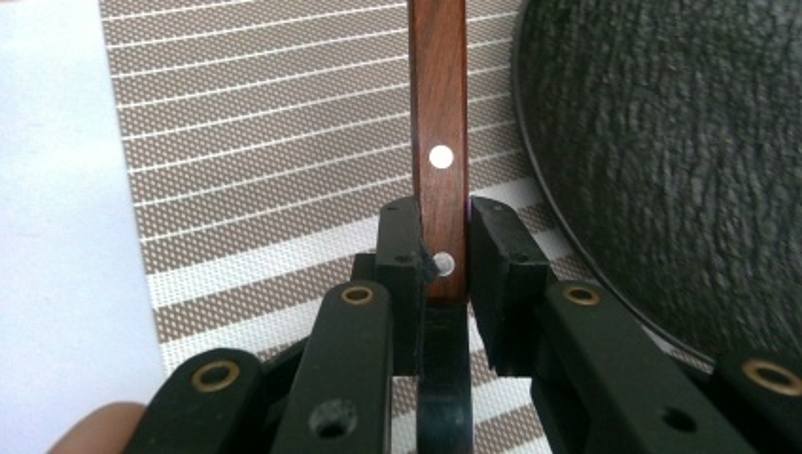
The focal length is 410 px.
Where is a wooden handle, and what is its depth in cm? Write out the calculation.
Location: (437, 44)
Endpoints: (413, 151), (466, 151)
Size in pixels = 466 - 413 = 53 px
Real size ≈ 1.3 cm
Distance from the camera = focal length · real size / size in pixels = 410 · 1.3 / 53 = 10.1 cm
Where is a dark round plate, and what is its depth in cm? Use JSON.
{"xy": [659, 82], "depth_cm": 17.3}
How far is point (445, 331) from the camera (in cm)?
9.3
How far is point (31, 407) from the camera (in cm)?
12.2
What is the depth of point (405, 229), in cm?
8.8
